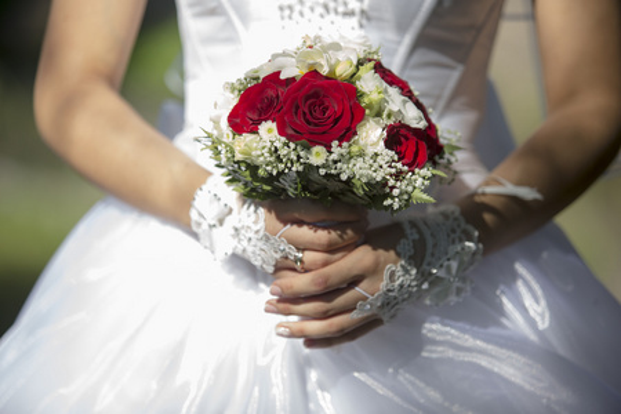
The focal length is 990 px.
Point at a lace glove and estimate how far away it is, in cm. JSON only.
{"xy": [432, 265], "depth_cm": 88.4}
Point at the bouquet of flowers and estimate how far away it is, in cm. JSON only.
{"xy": [327, 130], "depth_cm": 76.6}
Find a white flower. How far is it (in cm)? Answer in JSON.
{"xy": [403, 108], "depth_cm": 80.1}
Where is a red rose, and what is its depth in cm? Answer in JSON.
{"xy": [319, 111], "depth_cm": 76.7}
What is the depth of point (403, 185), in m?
0.778
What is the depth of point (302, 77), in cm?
77.9
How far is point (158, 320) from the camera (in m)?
0.922
